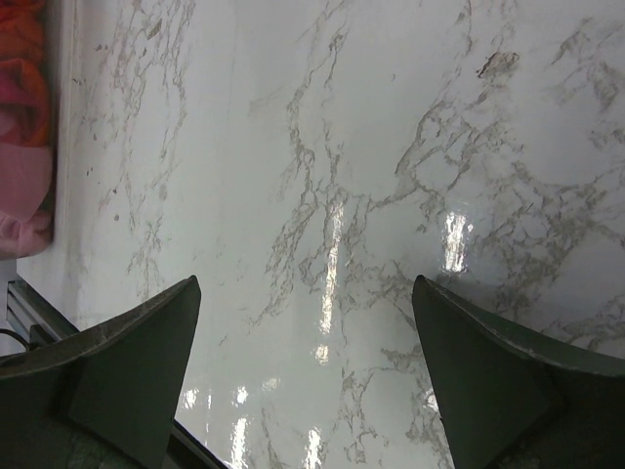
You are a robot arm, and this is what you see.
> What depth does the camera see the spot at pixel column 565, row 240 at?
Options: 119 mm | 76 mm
119 mm
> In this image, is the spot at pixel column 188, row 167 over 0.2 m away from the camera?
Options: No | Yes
Yes
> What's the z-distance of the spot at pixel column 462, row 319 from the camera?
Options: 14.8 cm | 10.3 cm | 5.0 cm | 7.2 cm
10.3 cm
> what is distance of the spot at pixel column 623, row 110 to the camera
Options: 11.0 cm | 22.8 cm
11.0 cm
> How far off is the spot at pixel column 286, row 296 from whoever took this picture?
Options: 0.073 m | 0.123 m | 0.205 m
0.205 m
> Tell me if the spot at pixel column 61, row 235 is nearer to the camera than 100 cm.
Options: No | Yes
Yes
